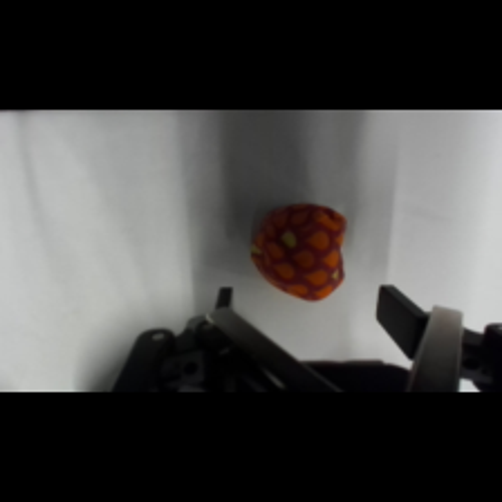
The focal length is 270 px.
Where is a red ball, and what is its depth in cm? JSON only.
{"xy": [299, 249], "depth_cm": 16.1}
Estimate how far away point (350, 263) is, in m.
0.22
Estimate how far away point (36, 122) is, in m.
0.18
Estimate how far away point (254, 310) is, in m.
0.22
